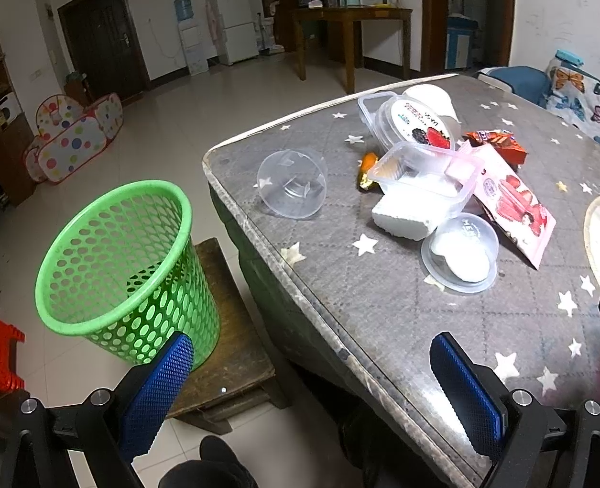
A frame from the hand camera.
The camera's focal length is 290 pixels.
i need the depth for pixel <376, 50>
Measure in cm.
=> It's 262 cm away.
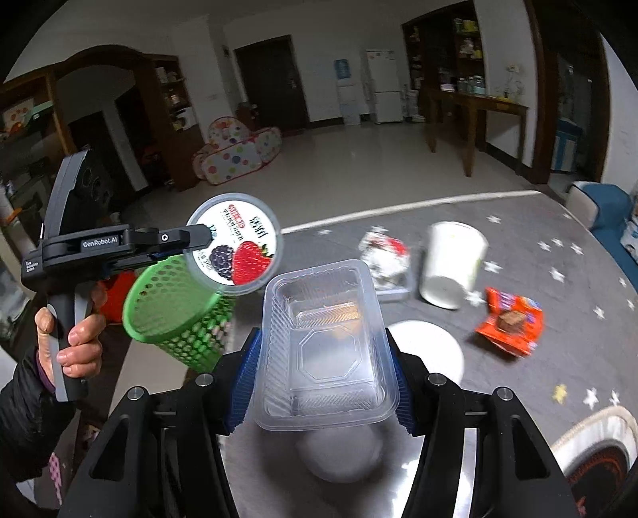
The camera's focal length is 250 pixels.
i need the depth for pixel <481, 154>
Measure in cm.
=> It's 230 cm away.
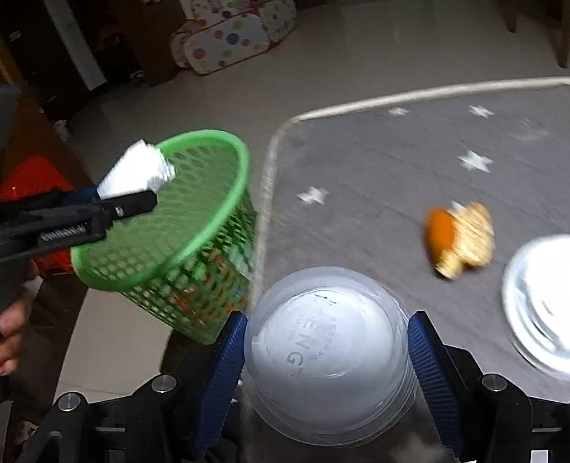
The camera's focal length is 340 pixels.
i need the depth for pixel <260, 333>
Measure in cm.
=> It's 12 cm away.
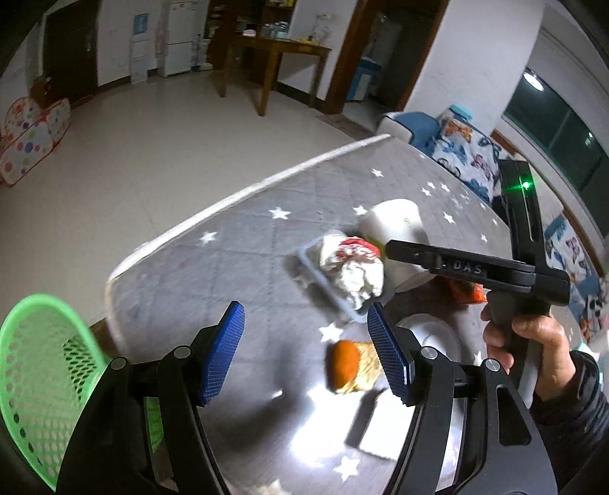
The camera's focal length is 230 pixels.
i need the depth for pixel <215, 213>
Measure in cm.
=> It's 24 cm away.
